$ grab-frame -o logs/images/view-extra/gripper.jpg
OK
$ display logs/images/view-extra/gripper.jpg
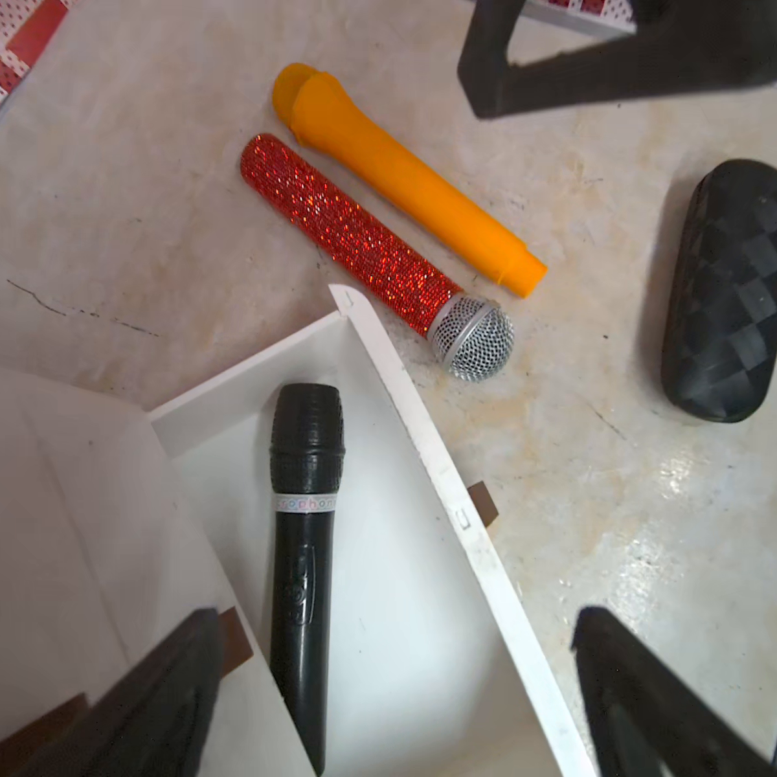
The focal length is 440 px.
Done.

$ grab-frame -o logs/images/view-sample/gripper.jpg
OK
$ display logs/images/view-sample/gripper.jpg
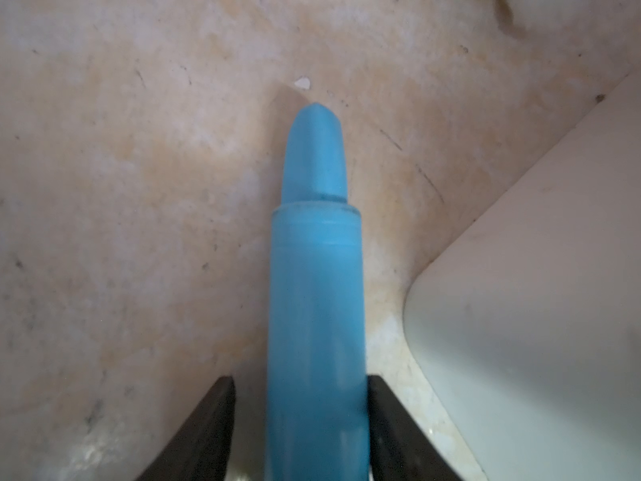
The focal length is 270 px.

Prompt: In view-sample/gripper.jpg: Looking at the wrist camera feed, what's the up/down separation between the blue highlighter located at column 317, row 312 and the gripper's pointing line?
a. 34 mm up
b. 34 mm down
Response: a. 34 mm up

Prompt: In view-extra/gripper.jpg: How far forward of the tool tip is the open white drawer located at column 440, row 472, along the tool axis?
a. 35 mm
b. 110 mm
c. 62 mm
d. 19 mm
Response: b. 110 mm

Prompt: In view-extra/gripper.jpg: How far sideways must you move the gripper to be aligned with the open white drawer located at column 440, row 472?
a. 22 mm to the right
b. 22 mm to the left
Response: a. 22 mm to the right

